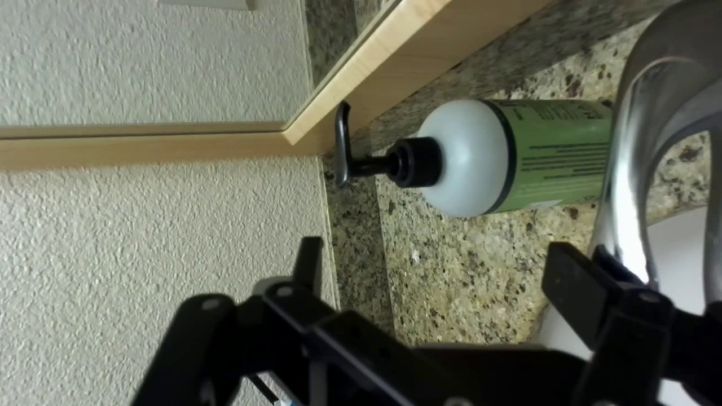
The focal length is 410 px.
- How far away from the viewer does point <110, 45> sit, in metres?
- 0.492 metres
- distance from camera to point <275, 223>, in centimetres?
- 55.1 centimetres
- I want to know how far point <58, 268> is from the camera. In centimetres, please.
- 46.2 centimetres
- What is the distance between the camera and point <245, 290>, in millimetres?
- 531 millimetres
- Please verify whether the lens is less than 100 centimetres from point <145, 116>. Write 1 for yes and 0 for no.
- 1
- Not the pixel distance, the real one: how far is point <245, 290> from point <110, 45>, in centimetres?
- 33.6 centimetres
